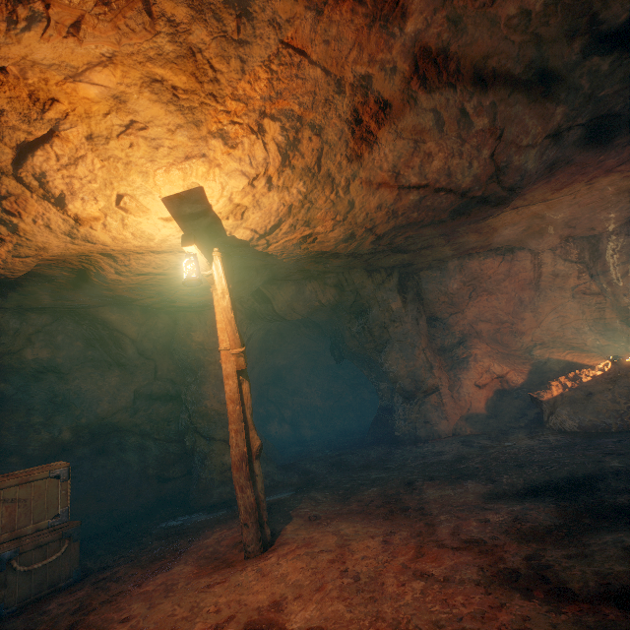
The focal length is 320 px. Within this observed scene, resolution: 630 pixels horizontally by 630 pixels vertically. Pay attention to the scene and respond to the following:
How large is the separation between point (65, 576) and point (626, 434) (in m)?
10.0

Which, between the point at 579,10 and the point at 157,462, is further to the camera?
the point at 157,462

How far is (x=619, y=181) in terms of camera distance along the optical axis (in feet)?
22.1

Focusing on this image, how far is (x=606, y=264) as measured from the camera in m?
9.96

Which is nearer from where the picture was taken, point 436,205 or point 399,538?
point 399,538

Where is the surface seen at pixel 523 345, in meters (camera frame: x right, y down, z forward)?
(7.35, 1.06, 11.12)

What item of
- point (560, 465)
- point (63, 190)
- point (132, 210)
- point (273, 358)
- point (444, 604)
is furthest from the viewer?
point (273, 358)

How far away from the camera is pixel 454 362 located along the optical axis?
10.4 meters

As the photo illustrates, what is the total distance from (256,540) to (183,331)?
584 cm

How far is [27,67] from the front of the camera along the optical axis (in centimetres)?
258

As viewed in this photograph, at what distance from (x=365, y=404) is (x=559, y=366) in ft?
32.6

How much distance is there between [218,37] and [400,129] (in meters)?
2.62

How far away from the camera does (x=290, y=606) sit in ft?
9.68

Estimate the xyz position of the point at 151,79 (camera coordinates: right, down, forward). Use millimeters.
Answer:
(-1581, -2275, 3039)

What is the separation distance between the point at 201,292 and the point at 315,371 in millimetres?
11351

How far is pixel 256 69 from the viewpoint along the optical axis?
3359 mm

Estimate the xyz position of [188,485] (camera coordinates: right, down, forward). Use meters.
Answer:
(-3.44, 4.65, 8.57)

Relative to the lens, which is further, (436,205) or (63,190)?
(436,205)

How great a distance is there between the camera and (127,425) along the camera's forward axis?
8750mm

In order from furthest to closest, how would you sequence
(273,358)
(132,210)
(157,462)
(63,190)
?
(273,358), (157,462), (132,210), (63,190)

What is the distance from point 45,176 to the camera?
3.52m

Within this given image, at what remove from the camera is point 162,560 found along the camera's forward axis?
15.9 ft

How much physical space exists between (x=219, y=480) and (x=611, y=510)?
7.49 meters
